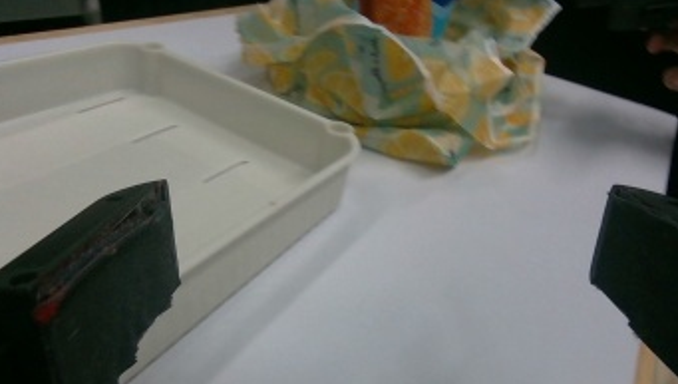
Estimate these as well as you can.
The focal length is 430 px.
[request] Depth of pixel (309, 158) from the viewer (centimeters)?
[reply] 26.8 centimeters
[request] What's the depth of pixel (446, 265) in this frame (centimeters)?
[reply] 22.7 centimeters
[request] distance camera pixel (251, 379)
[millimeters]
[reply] 162 millimeters
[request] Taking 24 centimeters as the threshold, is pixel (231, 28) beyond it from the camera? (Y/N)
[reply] Y
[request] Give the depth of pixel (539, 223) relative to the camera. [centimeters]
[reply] 26.9 centimeters
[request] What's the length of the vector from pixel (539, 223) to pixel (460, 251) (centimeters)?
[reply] 6.8 centimeters
